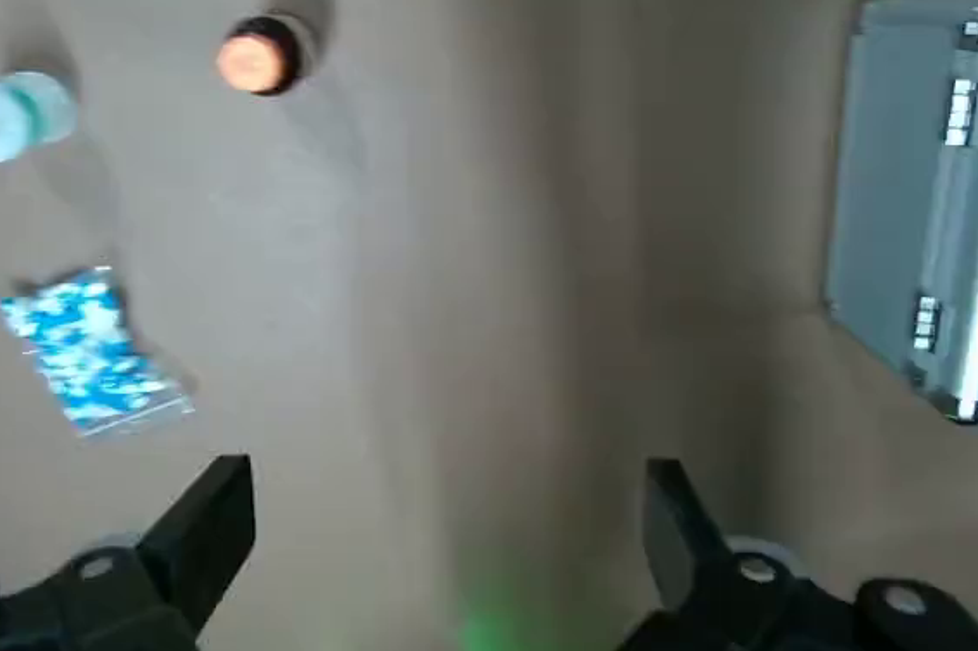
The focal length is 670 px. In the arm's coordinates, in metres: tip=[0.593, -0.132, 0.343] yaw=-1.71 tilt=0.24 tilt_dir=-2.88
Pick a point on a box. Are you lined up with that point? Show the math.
Box: at (942, 223)
Spot straight below the gripper: (438, 159)
Gap right in the picture ~ 0.293 m
Gap up in the picture ~ -0.018 m
Picture right, in the arm's axes = (cos(yaw), sin(yaw)) = (cos(-1.71), sin(-1.71)) = (-0.139, -0.990)
Picture up, in the arm's axes = (-sin(yaw), cos(yaw)) = (0.990, -0.139)
Move = gap right * picture right + gap up * picture up = 0.293 * (-0.139, -0.990) + (-0.018) * (0.990, -0.139) = (-0.059, -0.288) m
Target = tip + move = (0.593, -0.132) + (-0.059, -0.288) = (0.534, -0.420) m
Distance to move = sqrt((-0.059)**2 + (-0.288)**2) = 0.294 m
Lined up (within 0.02 m)? 0.294 >= 0.02, so no
